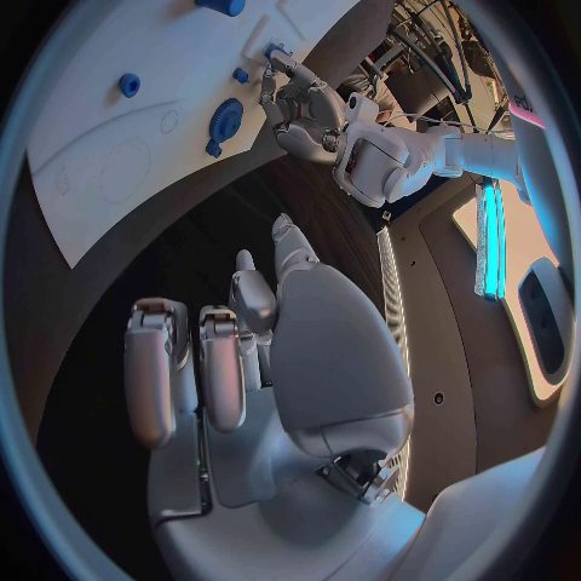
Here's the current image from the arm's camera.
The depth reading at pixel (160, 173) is 0.154 meters.
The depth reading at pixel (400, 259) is 1.928 meters.
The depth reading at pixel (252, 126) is 0.268 meters.
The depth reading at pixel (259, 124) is 0.282 meters.
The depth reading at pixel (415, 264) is 1.678 meters.
